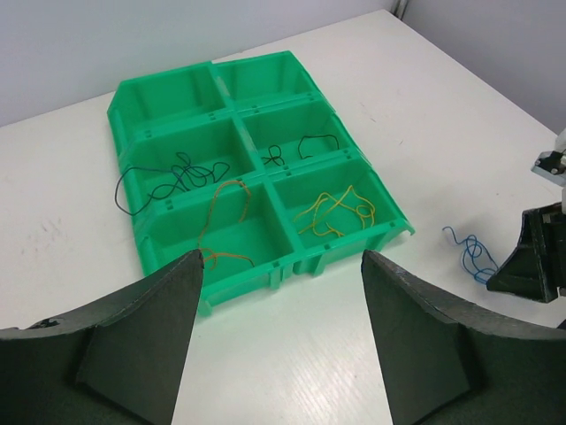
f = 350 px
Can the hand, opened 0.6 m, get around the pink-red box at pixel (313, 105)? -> Can't see any pink-red box
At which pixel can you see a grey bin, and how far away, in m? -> Not in frame
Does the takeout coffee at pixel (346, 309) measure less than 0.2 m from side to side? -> Can't see any takeout coffee
